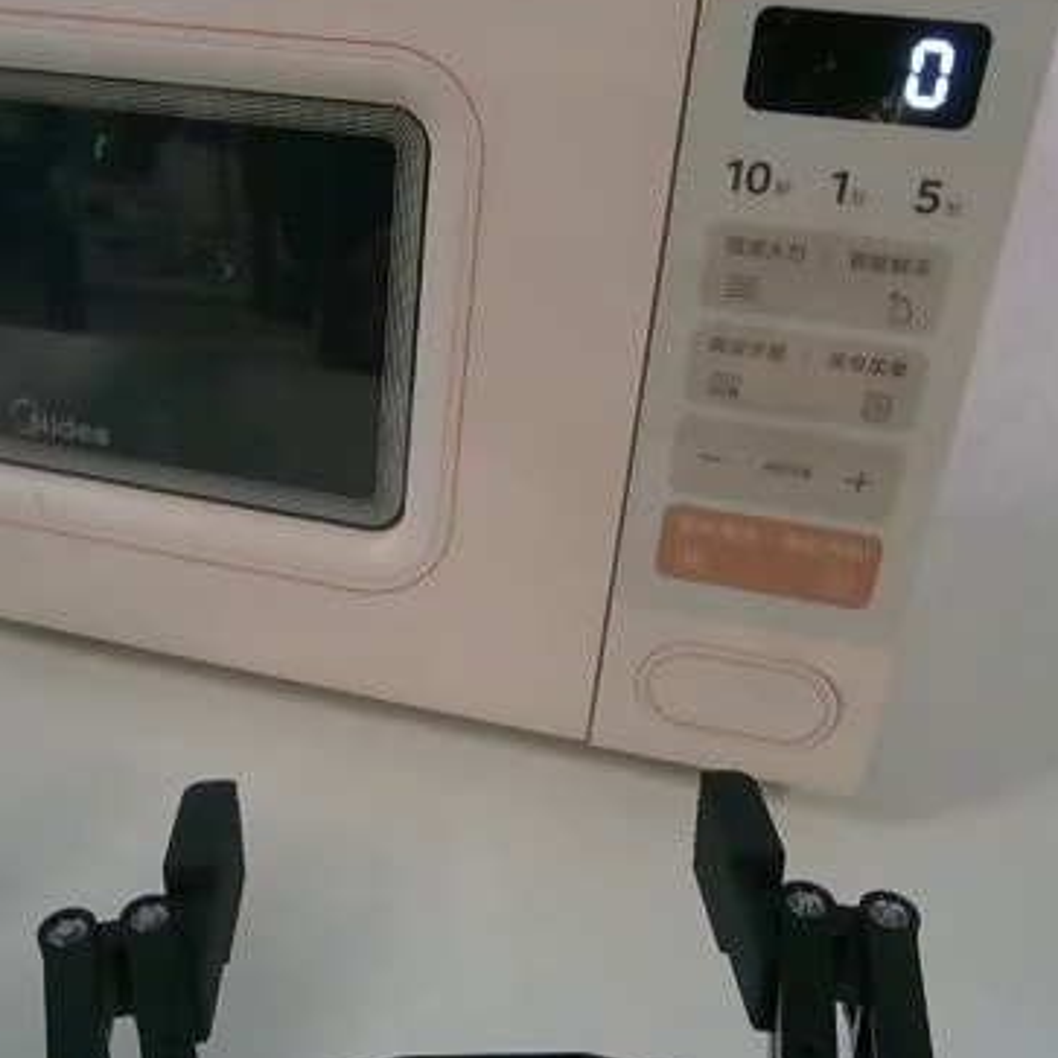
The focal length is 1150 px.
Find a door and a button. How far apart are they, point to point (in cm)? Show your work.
Door: at (83, 275), depth ≈ 33.5 cm
Button: at (744, 698), depth ≈ 33.0 cm
Offset across the image ≈ 22.7 cm
Depth offset = 33.5 - 33.0 = 0.5 cm
Distance = √(offset across the image² + depth offset²) = √(22.7² + 0.5²) = 22.7 cm
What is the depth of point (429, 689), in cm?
35.8
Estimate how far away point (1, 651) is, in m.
0.395
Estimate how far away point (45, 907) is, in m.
0.295
